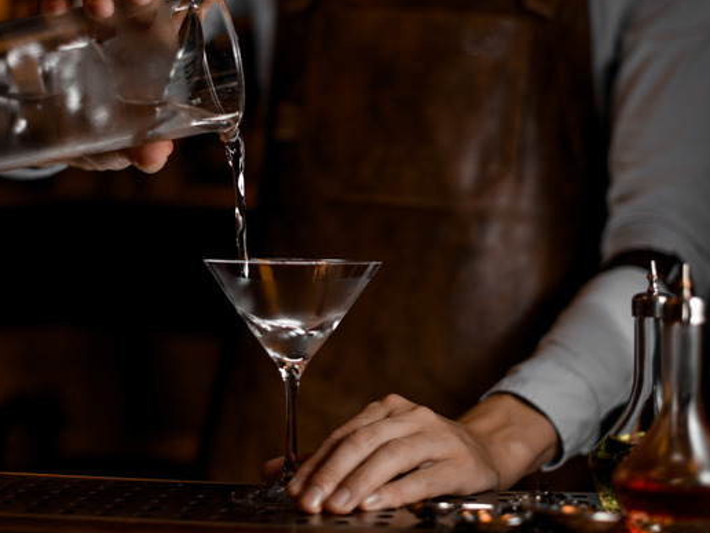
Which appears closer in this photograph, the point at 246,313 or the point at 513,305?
the point at 246,313

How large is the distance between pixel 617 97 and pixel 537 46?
5.7 inches

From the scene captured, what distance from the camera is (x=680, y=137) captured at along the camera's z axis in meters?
1.57

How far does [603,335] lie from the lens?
4.57 feet

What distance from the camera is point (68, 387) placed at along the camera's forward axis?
2.68 metres

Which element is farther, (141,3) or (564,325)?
(564,325)

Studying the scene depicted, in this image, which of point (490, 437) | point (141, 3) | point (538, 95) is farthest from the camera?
point (538, 95)

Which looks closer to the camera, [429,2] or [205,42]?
[205,42]

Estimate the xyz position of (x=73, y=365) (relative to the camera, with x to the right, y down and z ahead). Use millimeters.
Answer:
(-716, 252, 2676)

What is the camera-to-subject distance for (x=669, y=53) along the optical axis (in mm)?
1602

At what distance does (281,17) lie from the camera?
174cm

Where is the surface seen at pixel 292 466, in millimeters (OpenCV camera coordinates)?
(-56, 179, 955)

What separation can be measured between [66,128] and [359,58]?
0.78 metres

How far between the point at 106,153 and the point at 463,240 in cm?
64

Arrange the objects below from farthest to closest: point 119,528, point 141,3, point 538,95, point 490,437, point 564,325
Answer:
point 538,95, point 564,325, point 490,437, point 141,3, point 119,528

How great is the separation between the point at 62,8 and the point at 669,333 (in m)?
0.65

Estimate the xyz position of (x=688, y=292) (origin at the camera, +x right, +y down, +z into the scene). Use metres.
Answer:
(0.24, 0.02, 0.76)

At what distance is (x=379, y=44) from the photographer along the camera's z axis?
5.49 feet

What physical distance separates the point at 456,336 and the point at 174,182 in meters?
0.95

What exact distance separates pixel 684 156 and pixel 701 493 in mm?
915

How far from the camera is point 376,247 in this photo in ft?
5.44

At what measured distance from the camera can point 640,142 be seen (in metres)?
1.58

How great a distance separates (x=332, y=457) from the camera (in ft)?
2.94
